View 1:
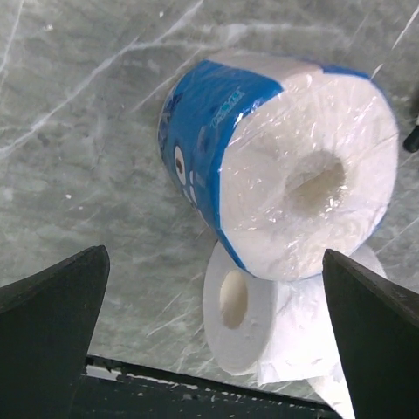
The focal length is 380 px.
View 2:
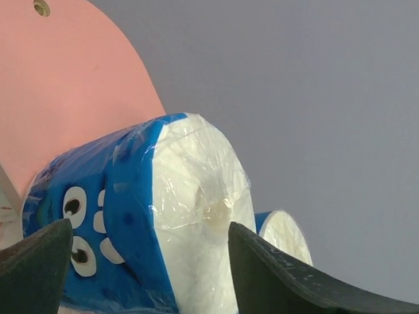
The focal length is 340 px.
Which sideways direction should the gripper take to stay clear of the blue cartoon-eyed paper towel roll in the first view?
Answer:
left
